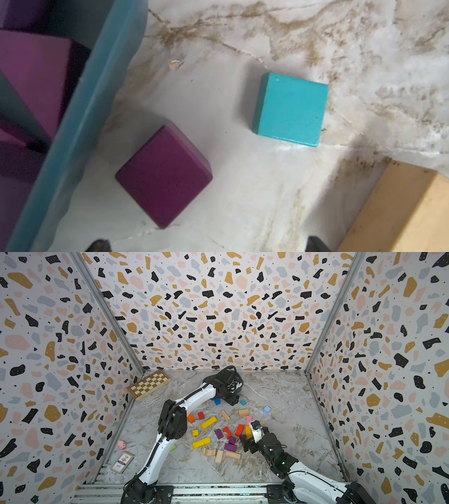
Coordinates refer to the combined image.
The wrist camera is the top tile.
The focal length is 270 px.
Wrist camera up/down from the gripper axis toward the teal cube at pixel (290, 110)	up
forward TCP travel left to the teal cube at pixel (290, 110)	1.9 inches
the teal cube at pixel (290, 110) lateral side relative to the gripper	right
